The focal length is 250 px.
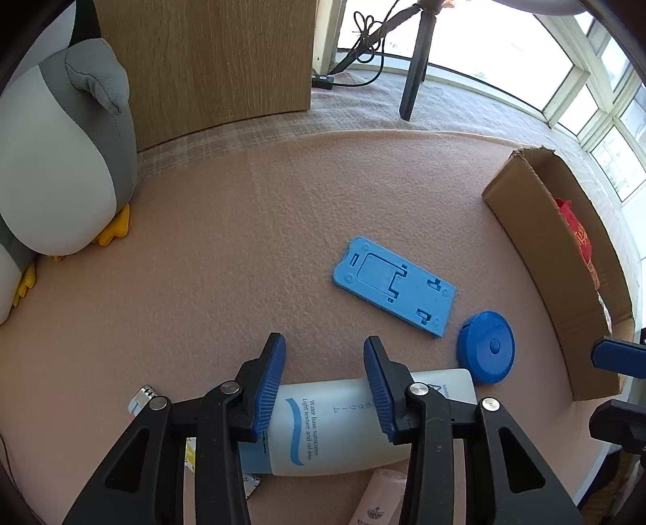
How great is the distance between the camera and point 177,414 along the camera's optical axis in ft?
0.211

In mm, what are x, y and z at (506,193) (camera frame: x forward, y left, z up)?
(169, -163, 73)

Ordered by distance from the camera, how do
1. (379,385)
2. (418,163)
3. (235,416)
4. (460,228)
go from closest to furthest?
(235,416)
(379,385)
(460,228)
(418,163)

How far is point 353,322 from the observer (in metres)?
0.138

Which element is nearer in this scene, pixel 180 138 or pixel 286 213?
pixel 286 213

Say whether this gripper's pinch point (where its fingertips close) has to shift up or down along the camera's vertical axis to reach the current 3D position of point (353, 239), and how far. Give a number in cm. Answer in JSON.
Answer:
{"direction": "up", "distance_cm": 5.7}

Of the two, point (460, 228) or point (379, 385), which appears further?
point (460, 228)

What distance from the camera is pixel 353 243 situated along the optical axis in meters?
0.152

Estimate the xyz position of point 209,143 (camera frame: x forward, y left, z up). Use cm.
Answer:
(18.2, 10.3, 11.7)

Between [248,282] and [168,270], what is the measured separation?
2.16 inches

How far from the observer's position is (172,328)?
0.121 meters

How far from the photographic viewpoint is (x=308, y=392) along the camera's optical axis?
10.0 centimetres

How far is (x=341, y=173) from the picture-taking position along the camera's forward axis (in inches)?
7.13

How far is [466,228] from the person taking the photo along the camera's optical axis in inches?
7.06

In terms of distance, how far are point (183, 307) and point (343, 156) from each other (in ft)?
0.539

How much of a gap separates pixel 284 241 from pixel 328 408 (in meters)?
0.100

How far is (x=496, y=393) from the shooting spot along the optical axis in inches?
5.13

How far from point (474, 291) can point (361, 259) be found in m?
0.090

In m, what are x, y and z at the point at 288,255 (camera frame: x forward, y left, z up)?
(0.148, 0.021, 0.012)

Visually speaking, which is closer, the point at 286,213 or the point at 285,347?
the point at 285,347

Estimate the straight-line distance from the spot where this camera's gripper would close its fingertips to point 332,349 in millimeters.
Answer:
7

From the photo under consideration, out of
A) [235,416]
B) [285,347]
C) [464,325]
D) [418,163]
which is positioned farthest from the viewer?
[418,163]

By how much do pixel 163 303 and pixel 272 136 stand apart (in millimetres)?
165

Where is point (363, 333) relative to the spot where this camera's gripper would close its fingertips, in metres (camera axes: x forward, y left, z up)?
(0.006, -0.022, 0.002)

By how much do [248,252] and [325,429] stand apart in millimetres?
107

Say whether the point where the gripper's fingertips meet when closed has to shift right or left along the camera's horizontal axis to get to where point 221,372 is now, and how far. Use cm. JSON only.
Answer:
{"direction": "left", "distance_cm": 5.5}

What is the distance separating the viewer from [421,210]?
17.8 centimetres
